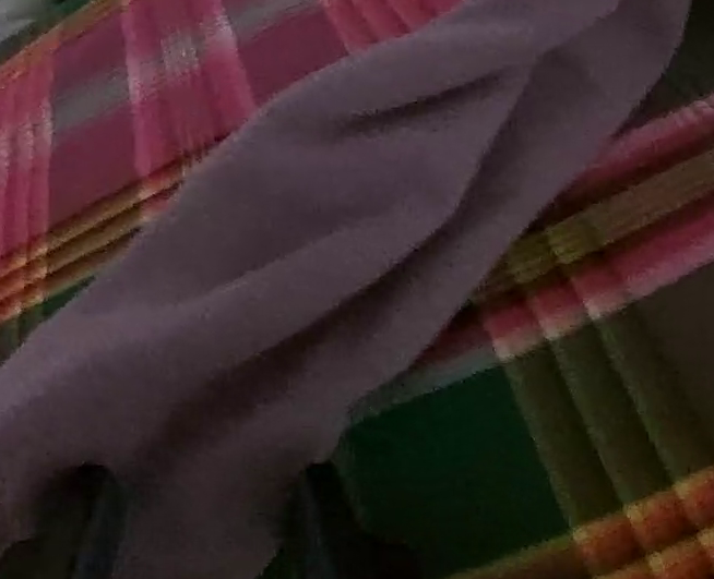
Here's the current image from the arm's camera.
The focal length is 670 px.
(1) How far into the scene is the spot at (657,399), counting from the camera, in m? Roughly is fine. Answer in a sentence.
Solution: The distance from the camera to the spot at (657,399) comes out to 0.12m.
(2) In this picture, how far from the camera is the spot at (406,135), in m? Roughly is fine. Answer in a sentence.
Solution: The spot at (406,135) sits 0.12m from the camera.
(3) please estimate depth for the spot at (331,260)
Answer in m. Roughly is fine. Answer in a sentence.
Solution: The estimated depth of the spot at (331,260) from the camera is 0.12m.
(4) What's the depth of the spot at (59,164) in this frame, in m? Roughly is fine. Answer in a sentence.
Solution: The z-distance from the camera to the spot at (59,164) is 0.22m.
